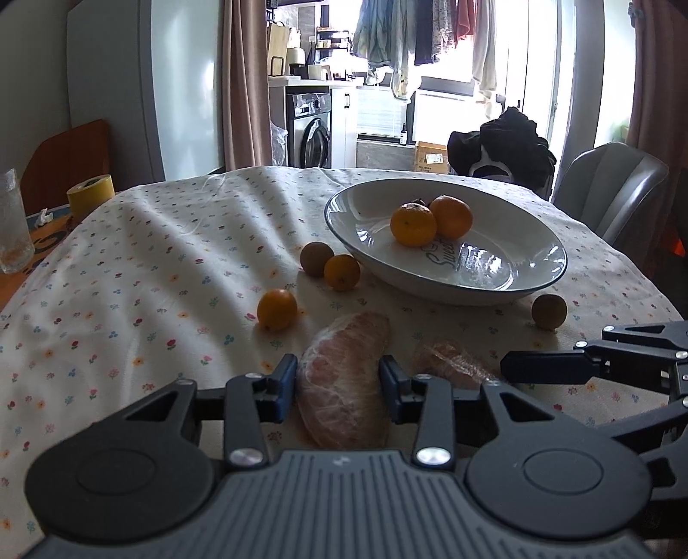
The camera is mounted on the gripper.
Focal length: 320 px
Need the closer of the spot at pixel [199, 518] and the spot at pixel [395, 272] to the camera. spot at pixel [199, 518]
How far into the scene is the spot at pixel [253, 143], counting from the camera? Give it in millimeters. 1144
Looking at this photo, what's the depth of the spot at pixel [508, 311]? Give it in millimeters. 212
